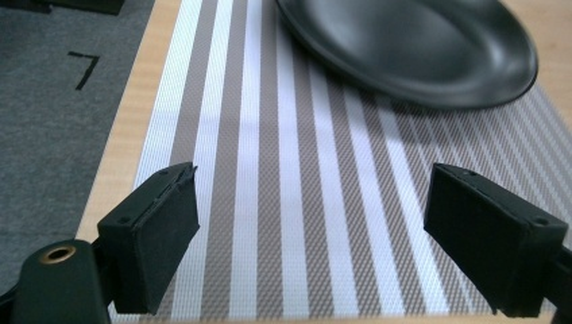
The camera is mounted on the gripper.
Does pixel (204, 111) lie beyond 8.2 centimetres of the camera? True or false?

true

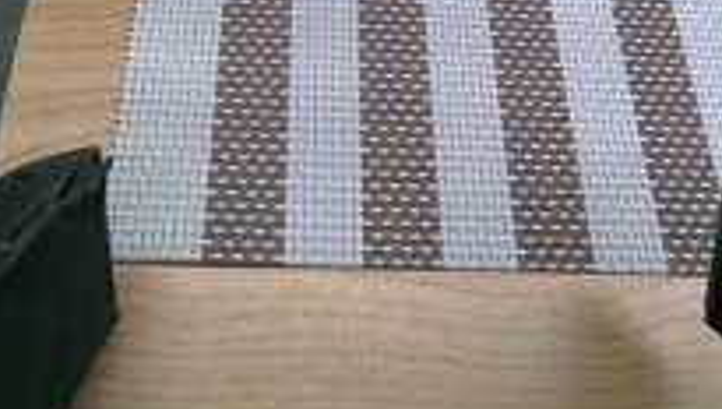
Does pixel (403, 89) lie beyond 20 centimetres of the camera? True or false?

false

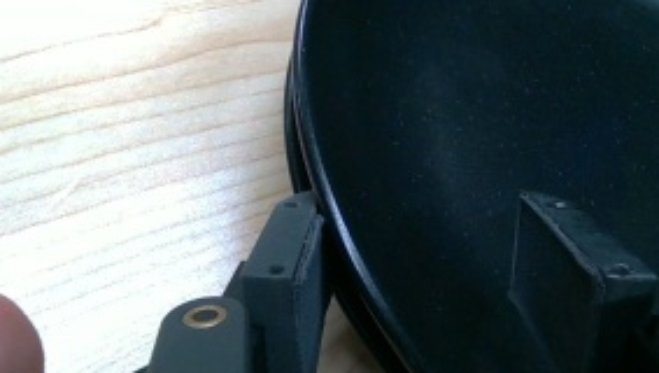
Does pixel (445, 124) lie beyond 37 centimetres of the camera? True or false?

false

